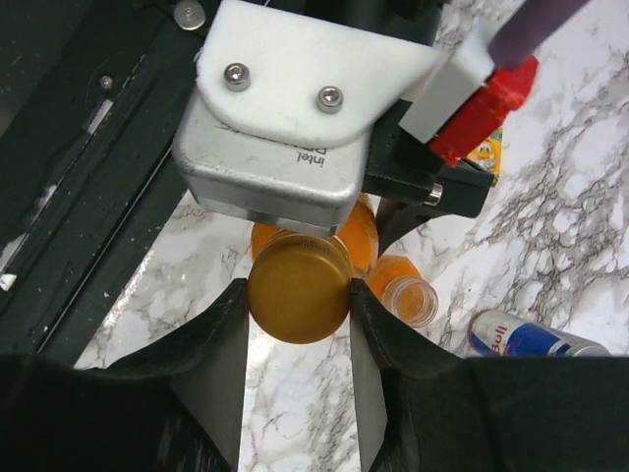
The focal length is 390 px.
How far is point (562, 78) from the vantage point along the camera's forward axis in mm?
429

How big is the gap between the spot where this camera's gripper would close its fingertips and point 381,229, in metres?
0.071

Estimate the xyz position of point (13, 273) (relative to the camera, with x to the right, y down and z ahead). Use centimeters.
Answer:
(-28.1, 3.3, 35.2)

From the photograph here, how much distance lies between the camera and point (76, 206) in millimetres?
360

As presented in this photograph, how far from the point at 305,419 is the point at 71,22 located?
44.4 centimetres

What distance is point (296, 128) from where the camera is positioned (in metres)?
0.079

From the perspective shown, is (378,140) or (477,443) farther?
(378,140)

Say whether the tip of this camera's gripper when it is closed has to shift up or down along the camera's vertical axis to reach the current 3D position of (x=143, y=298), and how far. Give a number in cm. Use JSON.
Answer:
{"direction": "down", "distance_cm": 3.8}

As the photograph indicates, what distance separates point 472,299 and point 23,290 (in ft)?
1.463

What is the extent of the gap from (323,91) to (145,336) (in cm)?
35.7

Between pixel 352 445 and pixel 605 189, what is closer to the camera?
pixel 352 445

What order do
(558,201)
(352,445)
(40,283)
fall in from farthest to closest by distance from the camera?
1. (558,201)
2. (352,445)
3. (40,283)

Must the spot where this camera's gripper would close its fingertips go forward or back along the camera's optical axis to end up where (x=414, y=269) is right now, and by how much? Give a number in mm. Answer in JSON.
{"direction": "forward", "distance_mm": 168}

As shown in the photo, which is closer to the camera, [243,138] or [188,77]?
[243,138]

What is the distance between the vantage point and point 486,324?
0.388 m

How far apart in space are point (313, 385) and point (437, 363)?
13.66 inches

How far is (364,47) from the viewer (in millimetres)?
85

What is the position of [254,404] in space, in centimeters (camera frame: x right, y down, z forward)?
(-6.3, 16.7, 38.4)

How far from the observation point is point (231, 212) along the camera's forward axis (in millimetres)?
96

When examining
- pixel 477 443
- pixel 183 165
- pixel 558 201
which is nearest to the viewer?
pixel 477 443

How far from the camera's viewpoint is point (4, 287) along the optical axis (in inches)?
13.82

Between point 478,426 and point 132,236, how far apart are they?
0.388 m

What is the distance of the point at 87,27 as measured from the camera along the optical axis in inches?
14.03

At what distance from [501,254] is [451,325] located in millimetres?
96

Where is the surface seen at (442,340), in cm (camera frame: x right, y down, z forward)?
(13.5, 11.0, 41.2)

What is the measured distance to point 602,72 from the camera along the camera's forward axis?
43.7 cm

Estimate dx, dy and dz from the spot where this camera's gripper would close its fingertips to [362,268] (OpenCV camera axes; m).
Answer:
(0.027, -0.005, 0.029)
